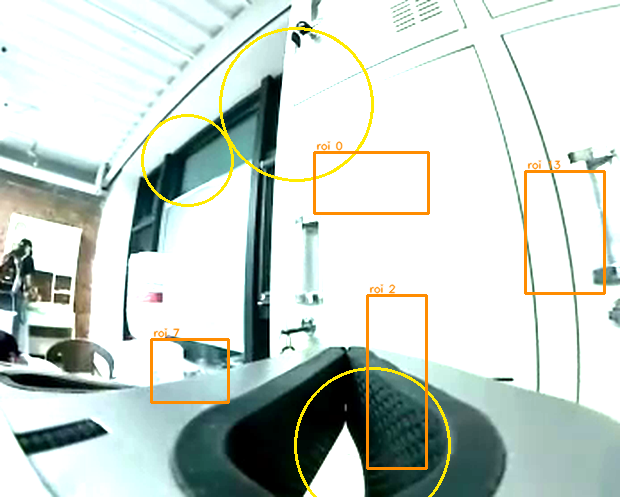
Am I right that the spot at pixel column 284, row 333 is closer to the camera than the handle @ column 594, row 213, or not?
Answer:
no
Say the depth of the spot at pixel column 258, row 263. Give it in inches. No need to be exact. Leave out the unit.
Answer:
59
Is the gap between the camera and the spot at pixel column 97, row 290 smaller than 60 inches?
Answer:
no
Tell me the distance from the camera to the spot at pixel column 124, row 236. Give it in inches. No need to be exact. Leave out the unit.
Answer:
132
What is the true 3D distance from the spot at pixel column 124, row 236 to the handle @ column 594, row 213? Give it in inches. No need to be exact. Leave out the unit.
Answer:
166
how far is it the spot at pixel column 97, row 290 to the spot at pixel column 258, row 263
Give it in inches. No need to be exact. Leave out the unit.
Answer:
132
